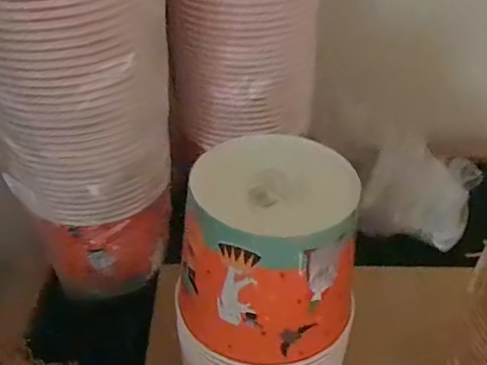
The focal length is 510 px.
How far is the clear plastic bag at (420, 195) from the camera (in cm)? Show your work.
Edges: (364, 183), (468, 219)
Physical size ≈ 13.7 cm
Apparent size = √((468 − 364)² + (219 − 183)²) = 110 px
Distance = focal length × physical size ÷ apparent size = 510 × 13.7 ÷ 110 = 63.5 cm
